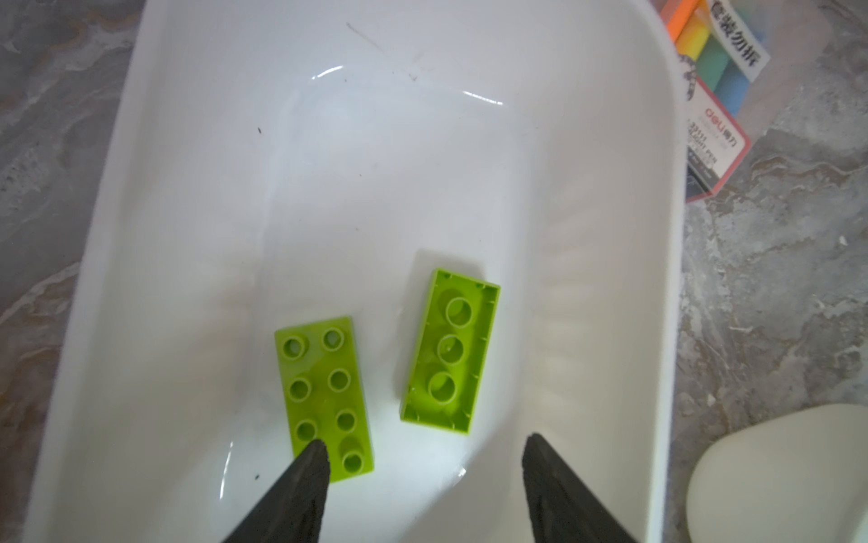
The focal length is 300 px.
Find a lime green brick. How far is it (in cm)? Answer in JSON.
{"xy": [321, 378], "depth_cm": 13.0}
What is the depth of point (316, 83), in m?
0.140
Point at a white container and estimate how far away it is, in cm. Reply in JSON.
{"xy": [345, 145], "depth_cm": 14.4}
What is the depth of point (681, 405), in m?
0.172
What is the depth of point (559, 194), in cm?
14.7
